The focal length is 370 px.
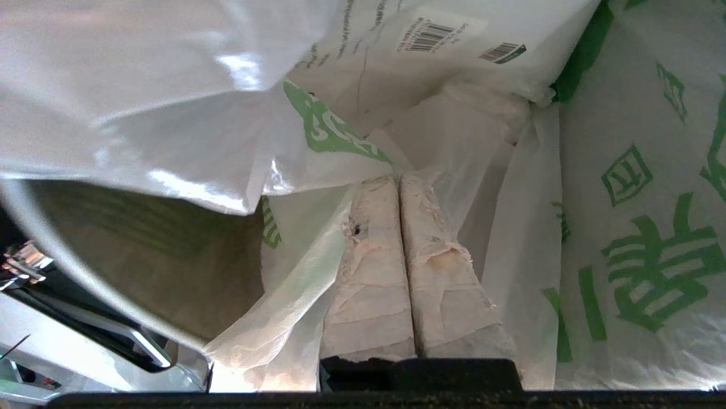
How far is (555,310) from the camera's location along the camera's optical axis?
0.17m

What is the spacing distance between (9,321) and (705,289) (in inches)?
19.36

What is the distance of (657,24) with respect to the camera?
14.0 cm

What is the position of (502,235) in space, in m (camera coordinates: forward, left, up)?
(0.189, -0.072, -0.015)

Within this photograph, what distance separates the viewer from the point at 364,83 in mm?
196

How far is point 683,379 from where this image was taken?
115mm

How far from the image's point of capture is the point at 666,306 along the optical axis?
0.12 metres

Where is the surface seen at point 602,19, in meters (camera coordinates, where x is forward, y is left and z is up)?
(0.171, -0.113, 0.089)

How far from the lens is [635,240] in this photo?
0.468 ft

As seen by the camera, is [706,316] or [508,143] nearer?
[706,316]

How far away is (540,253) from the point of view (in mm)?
183

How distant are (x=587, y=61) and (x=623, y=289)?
0.379 ft

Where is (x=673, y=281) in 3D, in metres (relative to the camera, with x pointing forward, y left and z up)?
(0.122, -0.105, -0.026)

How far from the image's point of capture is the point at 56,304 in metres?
0.34

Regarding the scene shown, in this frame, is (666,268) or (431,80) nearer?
(666,268)

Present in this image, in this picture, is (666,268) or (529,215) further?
(529,215)

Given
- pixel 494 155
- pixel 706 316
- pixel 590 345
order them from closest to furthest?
1. pixel 706 316
2. pixel 590 345
3. pixel 494 155

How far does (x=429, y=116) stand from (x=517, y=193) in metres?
0.06

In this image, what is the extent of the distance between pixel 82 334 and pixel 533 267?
16.89 inches

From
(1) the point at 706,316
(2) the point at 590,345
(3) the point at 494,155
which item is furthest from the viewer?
(3) the point at 494,155

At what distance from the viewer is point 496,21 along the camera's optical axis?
158 mm
